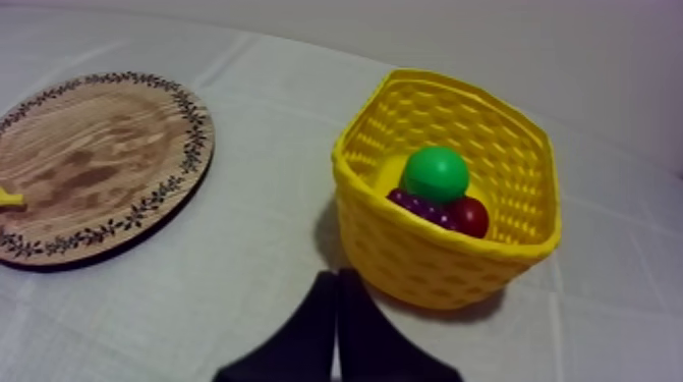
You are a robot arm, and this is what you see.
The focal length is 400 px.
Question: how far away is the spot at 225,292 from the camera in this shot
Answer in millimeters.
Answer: 288 millimeters

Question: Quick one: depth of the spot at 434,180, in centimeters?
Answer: 36.2 centimeters

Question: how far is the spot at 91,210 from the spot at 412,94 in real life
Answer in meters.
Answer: 0.331 meters

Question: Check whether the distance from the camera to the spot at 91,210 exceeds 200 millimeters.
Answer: Yep

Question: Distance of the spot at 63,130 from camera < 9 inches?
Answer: Nope

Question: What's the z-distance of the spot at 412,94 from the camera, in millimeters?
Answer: 389 millimeters

